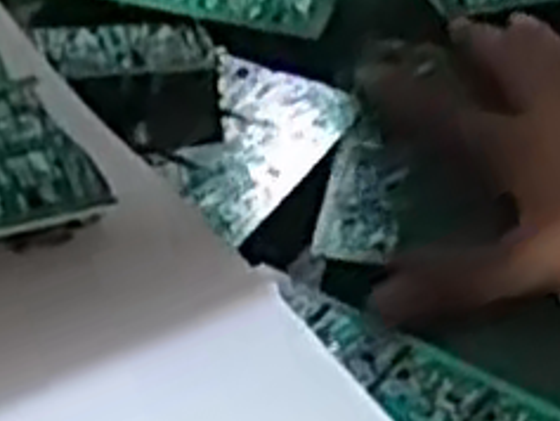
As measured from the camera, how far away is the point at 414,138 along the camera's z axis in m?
0.611

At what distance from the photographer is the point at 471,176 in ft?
1.912

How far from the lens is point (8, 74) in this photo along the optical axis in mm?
487

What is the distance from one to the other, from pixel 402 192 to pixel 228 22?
127 millimetres

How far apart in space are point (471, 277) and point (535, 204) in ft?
0.134

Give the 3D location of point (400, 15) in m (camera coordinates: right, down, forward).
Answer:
(0.053, -0.085, 0.679)

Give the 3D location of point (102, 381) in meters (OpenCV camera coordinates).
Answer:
(-0.045, 0.044, 0.396)

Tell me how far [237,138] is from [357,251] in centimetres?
7.1

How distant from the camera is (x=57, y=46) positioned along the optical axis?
65.8cm

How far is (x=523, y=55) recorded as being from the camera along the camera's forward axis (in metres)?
0.633

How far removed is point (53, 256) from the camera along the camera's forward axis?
428 millimetres

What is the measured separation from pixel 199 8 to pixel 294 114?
89 millimetres

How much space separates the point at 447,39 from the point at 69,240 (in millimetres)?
278

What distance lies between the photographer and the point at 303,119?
2.013ft

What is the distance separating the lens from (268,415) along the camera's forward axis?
15.19 inches

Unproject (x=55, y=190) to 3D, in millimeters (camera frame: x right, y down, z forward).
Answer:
(-62, -5, 439)

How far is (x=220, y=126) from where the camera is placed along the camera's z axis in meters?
0.623
